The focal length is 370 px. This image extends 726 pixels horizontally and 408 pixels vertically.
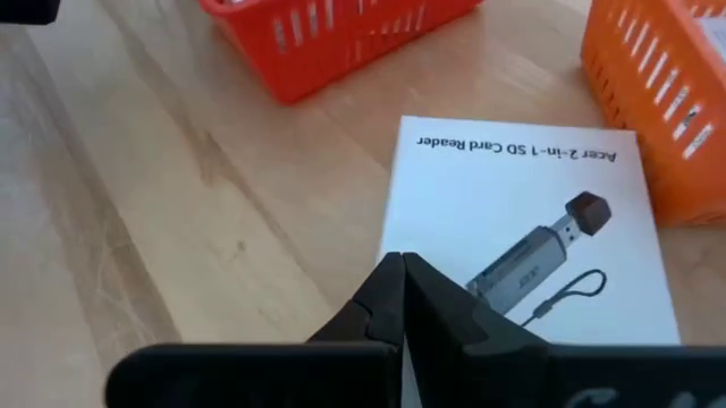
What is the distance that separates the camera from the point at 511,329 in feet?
0.207

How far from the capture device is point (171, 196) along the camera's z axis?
0.462 ft

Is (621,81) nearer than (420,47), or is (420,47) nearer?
(621,81)

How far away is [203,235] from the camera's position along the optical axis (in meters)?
0.132

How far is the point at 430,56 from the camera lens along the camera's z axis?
6.60 inches

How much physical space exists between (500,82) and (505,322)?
0.401 ft

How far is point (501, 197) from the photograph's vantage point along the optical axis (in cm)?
12.1

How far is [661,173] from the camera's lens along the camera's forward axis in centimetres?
12.1

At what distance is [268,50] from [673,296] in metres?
0.160

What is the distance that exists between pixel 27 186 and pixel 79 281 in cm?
5.4

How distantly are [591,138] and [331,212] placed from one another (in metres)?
0.095

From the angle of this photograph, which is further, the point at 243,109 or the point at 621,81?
the point at 243,109

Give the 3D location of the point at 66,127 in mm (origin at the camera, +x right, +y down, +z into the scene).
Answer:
(-132, -35, 161)

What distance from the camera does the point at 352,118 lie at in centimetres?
15.3

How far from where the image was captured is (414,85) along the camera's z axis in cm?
16.0

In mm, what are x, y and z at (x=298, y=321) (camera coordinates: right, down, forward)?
(-21, 36, 115)

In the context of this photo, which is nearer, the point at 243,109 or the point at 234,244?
the point at 234,244

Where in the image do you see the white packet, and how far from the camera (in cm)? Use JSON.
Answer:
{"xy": [477, 210], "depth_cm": 11.9}
